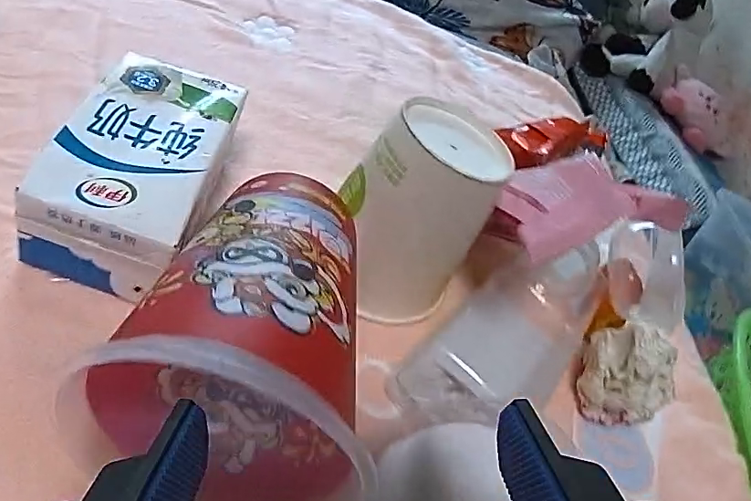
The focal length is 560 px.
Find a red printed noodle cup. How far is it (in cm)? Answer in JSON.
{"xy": [246, 328], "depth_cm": 13.2}
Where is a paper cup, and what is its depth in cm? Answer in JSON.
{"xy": [433, 175], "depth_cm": 20.4}
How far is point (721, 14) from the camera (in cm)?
109.4
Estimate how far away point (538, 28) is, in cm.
112.4
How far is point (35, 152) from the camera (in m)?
0.231
